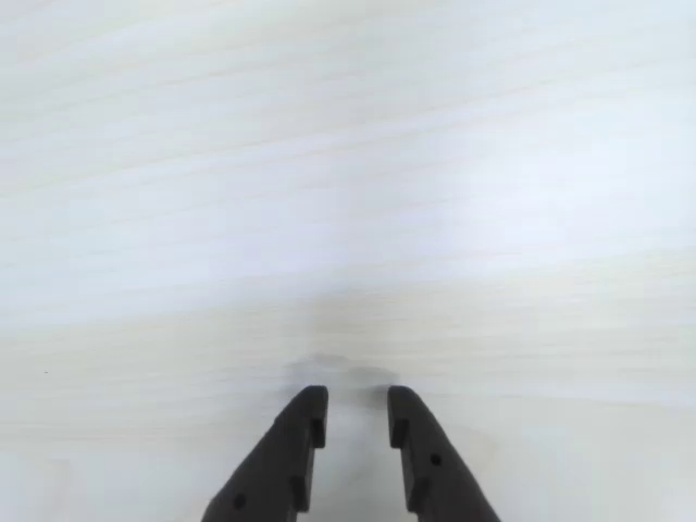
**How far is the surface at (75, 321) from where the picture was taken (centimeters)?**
14.6cm

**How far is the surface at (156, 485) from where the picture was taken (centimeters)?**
14.4cm

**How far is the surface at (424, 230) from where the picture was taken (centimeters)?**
12.4cm

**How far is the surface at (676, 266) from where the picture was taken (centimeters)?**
11.2cm

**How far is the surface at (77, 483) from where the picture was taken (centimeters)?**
14.9cm

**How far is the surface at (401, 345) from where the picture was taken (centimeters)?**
12.7cm

